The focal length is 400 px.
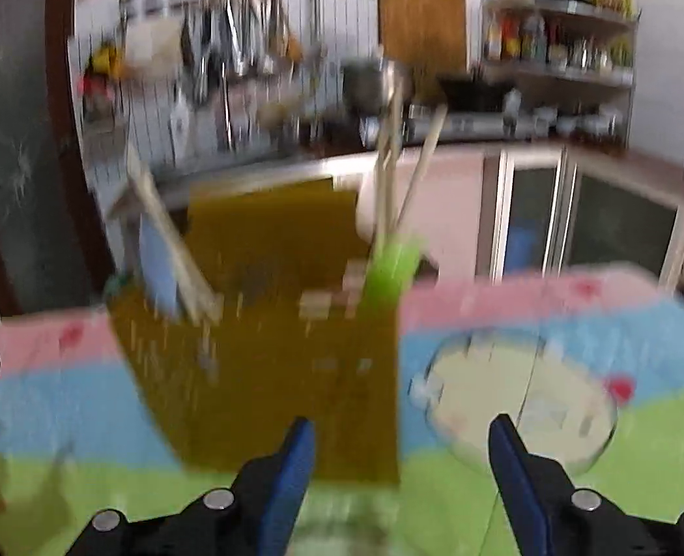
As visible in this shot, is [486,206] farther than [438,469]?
Yes

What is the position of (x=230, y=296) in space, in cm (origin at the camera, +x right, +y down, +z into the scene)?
(-7.3, 1.1, 25.7)

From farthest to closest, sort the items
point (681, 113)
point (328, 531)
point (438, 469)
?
1. point (681, 113)
2. point (438, 469)
3. point (328, 531)

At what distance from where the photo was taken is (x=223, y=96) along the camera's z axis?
127.8 cm

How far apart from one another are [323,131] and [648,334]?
4.318 ft

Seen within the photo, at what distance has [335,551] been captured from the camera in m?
0.18

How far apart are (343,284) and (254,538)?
18.5 cm

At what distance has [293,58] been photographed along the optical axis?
1.32 m

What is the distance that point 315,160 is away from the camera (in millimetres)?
1083

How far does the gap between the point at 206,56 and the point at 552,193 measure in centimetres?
132.8

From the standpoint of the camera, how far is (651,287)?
355mm

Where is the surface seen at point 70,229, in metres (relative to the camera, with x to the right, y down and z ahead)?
(-1.094, -0.217, 1.334)

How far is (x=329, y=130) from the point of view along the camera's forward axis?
1.36 meters

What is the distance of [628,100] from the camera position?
4.624 ft

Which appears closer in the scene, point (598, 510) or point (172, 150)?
point (598, 510)

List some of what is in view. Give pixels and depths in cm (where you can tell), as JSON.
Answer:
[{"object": "blue utensil", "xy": [160, 261]}, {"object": "yellow utensil holder", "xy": [268, 359], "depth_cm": 18.3}]

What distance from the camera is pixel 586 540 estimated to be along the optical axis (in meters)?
0.05

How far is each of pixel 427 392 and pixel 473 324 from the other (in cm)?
9.1
